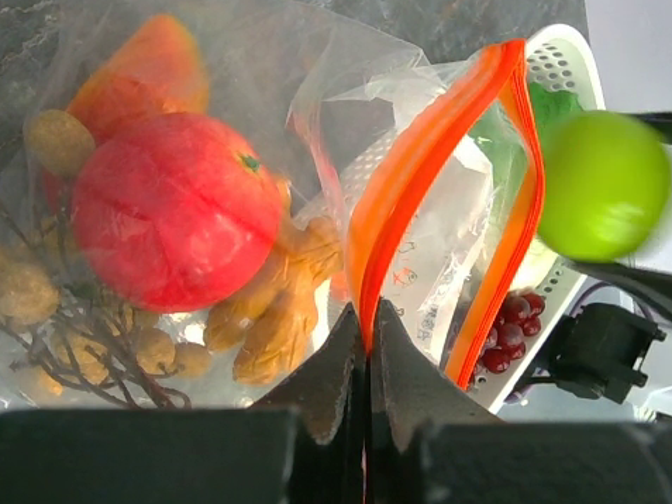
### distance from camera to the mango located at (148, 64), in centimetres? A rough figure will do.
In camera coordinates, the mango located at (148, 64) has a depth of 30 cm.

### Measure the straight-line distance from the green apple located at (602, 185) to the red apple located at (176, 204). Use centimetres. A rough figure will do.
A straight line from the green apple located at (602, 185) to the red apple located at (176, 204) would be 19 cm long.

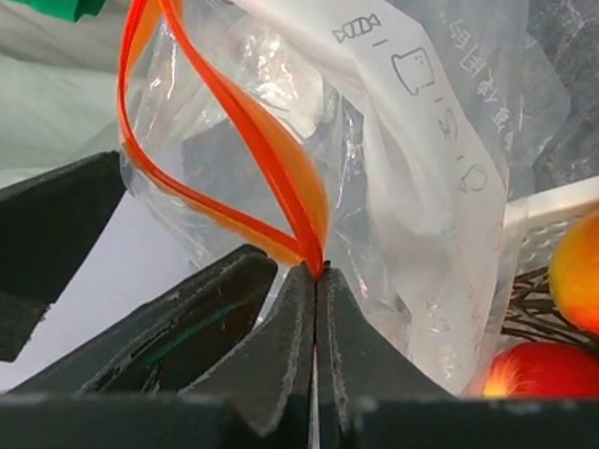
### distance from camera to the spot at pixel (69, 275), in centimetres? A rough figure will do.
In camera coordinates, the spot at pixel (69, 275) has a depth of 21 cm.

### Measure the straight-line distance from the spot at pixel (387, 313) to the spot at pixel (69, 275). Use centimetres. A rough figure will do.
A straight line from the spot at pixel (387, 313) to the spot at pixel (69, 275) would be 11 cm long.

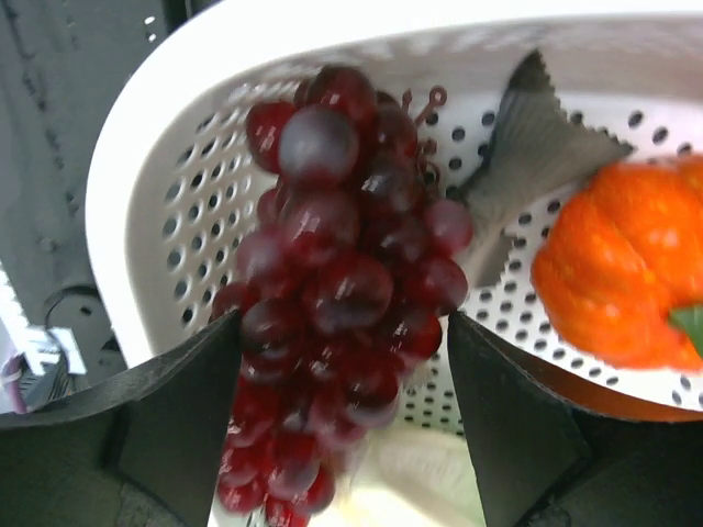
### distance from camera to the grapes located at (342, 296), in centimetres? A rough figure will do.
In camera coordinates, the grapes located at (342, 296) has a depth of 11 cm.

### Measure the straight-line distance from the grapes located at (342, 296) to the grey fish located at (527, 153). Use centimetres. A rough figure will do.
A straight line from the grapes located at (342, 296) to the grey fish located at (527, 153) would be 10 cm long.

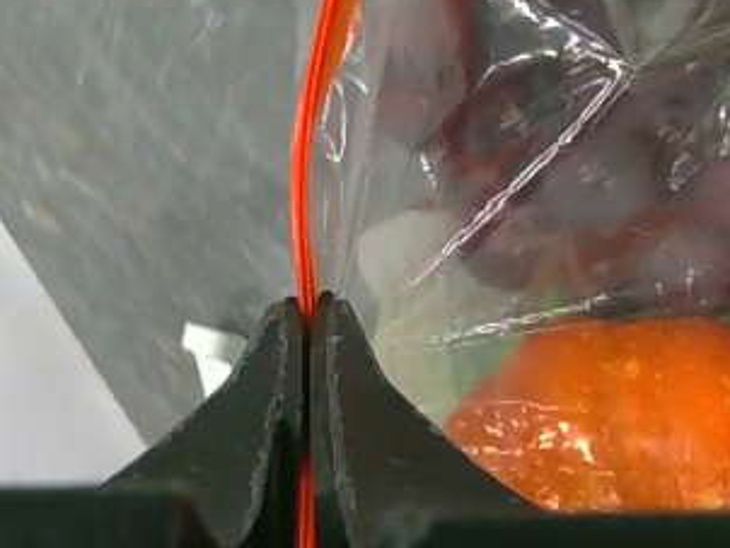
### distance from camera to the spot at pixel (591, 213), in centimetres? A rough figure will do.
In camera coordinates, the spot at pixel (591, 213) has a depth of 29 cm.

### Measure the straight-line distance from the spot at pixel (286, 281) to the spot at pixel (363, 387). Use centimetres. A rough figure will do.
A straight line from the spot at pixel (286, 281) to the spot at pixel (363, 387) would be 39 cm long.

